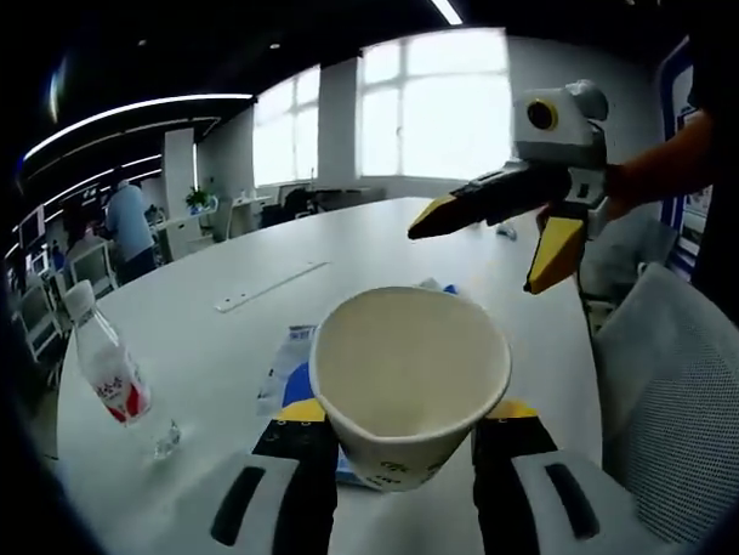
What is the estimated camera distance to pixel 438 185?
238.2 centimetres

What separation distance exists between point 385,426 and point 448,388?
0.121 feet

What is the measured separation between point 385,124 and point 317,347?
9.787ft

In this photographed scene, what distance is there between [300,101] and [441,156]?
7.839ft

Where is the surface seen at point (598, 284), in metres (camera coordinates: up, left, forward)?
(-0.034, -1.907, 1.519)

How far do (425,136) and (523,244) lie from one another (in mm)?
2049

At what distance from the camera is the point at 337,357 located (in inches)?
3.79

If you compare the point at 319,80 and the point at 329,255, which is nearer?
the point at 329,255

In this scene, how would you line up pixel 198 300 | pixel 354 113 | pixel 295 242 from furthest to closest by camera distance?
pixel 354 113 > pixel 295 242 > pixel 198 300

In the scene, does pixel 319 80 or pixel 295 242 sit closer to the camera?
pixel 295 242

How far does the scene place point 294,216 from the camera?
2639 mm

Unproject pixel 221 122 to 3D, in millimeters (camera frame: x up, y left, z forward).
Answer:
(3459, 3391, 4259)

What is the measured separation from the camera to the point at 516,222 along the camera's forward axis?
109.0cm

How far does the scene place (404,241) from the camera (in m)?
0.765

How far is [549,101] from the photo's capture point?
0.392 feet

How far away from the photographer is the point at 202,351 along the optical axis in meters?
0.309

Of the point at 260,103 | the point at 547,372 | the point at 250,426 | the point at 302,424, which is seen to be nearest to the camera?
the point at 302,424

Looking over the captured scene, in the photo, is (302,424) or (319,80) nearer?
(302,424)

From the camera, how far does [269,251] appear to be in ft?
2.399

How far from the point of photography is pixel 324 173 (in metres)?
3.176

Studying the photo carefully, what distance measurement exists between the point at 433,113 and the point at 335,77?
1509mm

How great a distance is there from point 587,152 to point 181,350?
0.526 metres

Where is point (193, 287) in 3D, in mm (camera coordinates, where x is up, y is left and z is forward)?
(-18, 435, 525)
